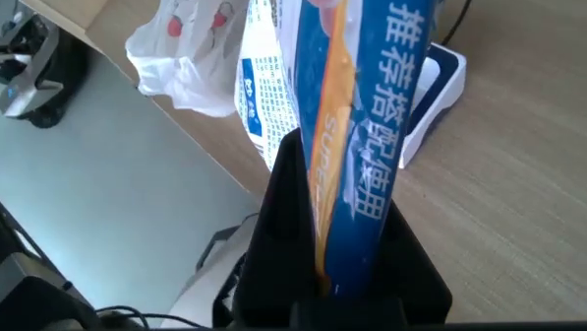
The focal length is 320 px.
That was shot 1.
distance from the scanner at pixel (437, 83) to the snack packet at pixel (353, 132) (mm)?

Approximately 284 millimetres.

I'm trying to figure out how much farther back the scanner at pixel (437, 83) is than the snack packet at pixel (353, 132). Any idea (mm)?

Approximately 246 millimetres.

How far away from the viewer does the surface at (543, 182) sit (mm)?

Approximately 304 millimetres.

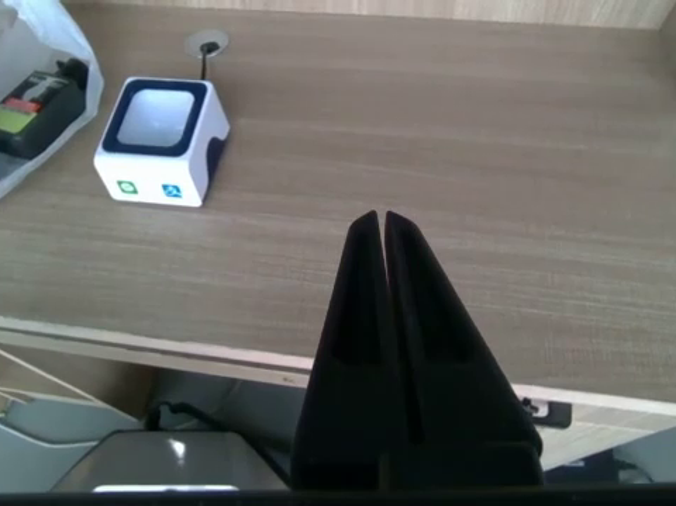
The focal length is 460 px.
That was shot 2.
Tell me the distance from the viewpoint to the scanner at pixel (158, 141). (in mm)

Approximately 433 millimetres.

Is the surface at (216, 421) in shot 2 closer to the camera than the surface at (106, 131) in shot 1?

Yes.

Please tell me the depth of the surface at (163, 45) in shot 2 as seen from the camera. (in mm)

Approximately 608 millimetres.

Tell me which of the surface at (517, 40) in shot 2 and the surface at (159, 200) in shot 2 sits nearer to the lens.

The surface at (159, 200) in shot 2.

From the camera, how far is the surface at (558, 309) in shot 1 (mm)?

Approximately 278 millimetres.

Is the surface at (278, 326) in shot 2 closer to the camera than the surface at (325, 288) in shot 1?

No.

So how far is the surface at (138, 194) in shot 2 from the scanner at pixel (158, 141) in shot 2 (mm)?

Approximately 59 millimetres.

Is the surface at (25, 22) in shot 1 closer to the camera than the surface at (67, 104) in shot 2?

No.

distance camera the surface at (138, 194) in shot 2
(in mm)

Approximately 454 millimetres.

